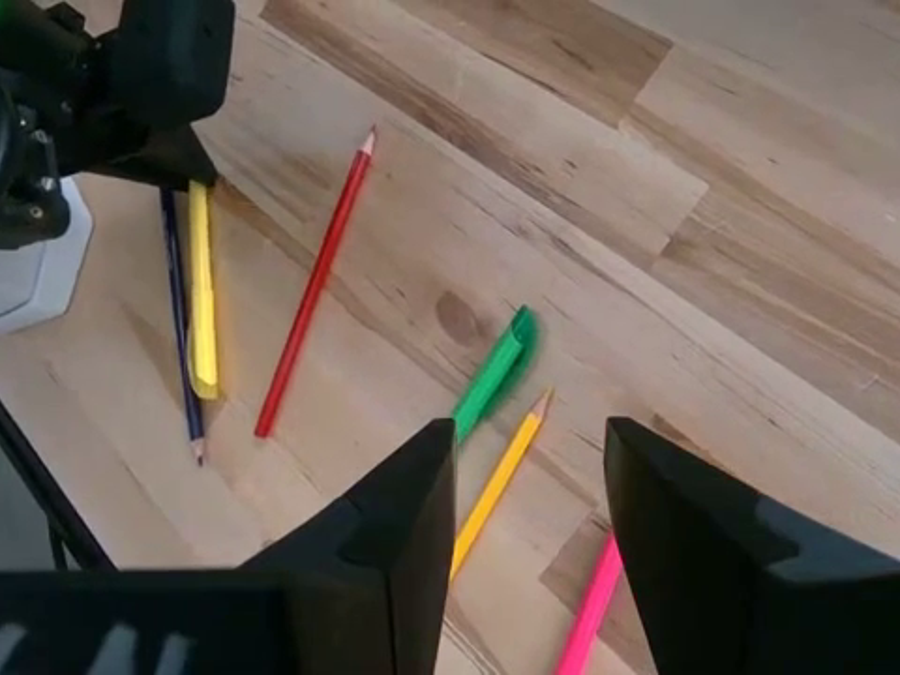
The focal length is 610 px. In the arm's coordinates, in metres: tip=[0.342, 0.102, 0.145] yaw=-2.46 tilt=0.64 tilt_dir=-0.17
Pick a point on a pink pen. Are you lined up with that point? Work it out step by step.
Pink pen: at (585, 610)
Spot straight below the gripper: (674, 423)
Offset right in the picture ~ -0.036 m
Offset up in the picture ~ -0.075 m
Picture right, in the arm's axes = (cos(yaw), sin(yaw)) = (cos(-2.46), sin(-2.46)) = (-0.777, -0.630)
Picture up, in the arm's axes = (-sin(yaw), cos(yaw)) = (0.630, -0.777)
Move = offset right * picture right + offset up * picture up = -0.036 * (-0.777, -0.630) + (-0.075) * (0.630, -0.777) = (-0.019, 0.081) m
New position = tip + move = (0.342, 0.102) + (-0.019, 0.081) = (0.323, 0.183) m
Length of the move = sqrt((-0.019)**2 + 0.081**2) = 0.083 m
Lined up (within 0.02 m)? 0.083 >= 0.02, so no
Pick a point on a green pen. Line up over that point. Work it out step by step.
Green pen: at (492, 375)
Spot straight below the gripper: (674, 423)
Offset right in the picture ~ -0.075 m
Offset up in the picture ~ 0.021 m
Picture right, in the arm's axes = (cos(yaw), sin(yaw)) = (cos(-2.46), sin(-2.46)) = (-0.777, -0.630)
Picture up, in the arm's axes = (-sin(yaw), cos(yaw)) = (0.630, -0.777)
Move = offset right * picture right + offset up * picture up = -0.075 * (-0.777, -0.630) + 0.021 * (0.630, -0.777) = (0.072, 0.031) m
New position = tip + move = (0.342, 0.102) + (0.072, 0.031) = (0.414, 0.133) m
Length of the move = sqrt(0.072**2 + 0.031**2) = 0.078 m
Lined up to begin with (within 0.02 m)? 0.078 >= 0.02, so no
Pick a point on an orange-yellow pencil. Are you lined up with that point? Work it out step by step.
Orange-yellow pencil: at (503, 469)
Spot straight below the gripper: (674, 423)
Offset right in the picture ~ -0.072 m
Offset up in the picture ~ -0.020 m
Picture right, in the arm's axes = (cos(yaw), sin(yaw)) = (cos(-2.46), sin(-2.46)) = (-0.777, -0.630)
Picture up, in the arm's axes = (-sin(yaw), cos(yaw)) = (0.630, -0.777)
Move = offset right * picture right + offset up * picture up = -0.072 * (-0.777, -0.630) + (-0.020) * (0.630, -0.777) = (0.043, 0.061) m
New position = tip + move = (0.342, 0.102) + (0.043, 0.061) = (0.385, 0.163) m
Length of the move = sqrt(0.043**2 + 0.061**2) = 0.075 m
Lined up (within 0.02 m)? 0.075 >= 0.02, so no
